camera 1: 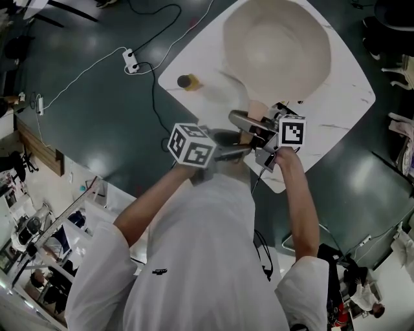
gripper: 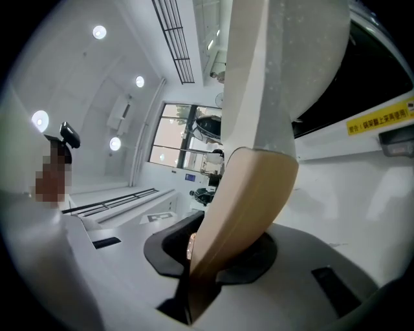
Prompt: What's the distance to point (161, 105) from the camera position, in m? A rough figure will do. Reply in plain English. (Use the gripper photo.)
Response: Depth: 4.6 m.

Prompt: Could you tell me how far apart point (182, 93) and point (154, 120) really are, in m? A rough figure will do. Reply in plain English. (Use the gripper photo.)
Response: Around 2.1 m, point to point.

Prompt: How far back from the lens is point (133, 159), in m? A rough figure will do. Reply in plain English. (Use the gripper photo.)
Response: Close to 4.0 m.

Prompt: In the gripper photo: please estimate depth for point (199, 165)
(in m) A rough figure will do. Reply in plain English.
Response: Roughly 4.5 m from the viewpoint.

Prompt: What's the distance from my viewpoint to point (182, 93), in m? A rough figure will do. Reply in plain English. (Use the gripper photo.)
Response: Maybe 4.5 m.

